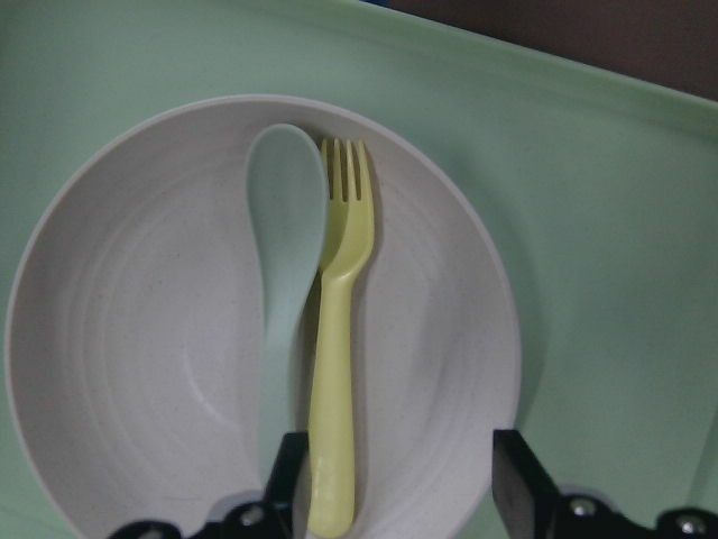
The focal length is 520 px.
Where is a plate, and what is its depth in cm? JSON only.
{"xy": [132, 339], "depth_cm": 22.3}
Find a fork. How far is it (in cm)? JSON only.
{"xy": [350, 230], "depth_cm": 21.2}
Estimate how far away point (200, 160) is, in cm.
21.4
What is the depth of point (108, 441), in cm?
22.0
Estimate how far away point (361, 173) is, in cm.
20.9
